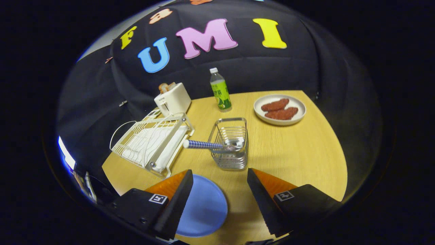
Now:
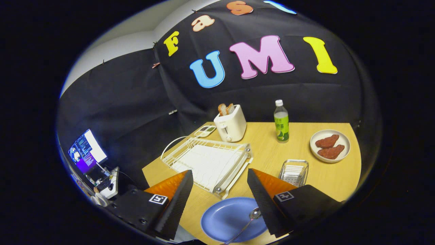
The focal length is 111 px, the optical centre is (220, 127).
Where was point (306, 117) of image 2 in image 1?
[253, 90]
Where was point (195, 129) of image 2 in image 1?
[144, 116]
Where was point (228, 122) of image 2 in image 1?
[167, 98]
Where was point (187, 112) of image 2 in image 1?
[136, 101]
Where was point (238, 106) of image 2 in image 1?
[179, 84]
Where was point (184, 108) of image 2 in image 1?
[132, 97]
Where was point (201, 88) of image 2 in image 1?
[147, 74]
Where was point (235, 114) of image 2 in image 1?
[174, 89]
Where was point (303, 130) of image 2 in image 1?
[248, 98]
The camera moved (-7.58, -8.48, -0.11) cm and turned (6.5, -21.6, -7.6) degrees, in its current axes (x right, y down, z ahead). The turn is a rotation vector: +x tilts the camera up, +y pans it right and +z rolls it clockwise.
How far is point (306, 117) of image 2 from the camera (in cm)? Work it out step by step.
Same point in image 1: (253, 90)
Lens distortion: too large to triangulate
Depth by eye ≈ 54.2 cm
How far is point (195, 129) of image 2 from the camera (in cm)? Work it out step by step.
Same point in image 1: (144, 116)
Lens distortion: too large to triangulate
Depth by eye ≈ 120.4 cm
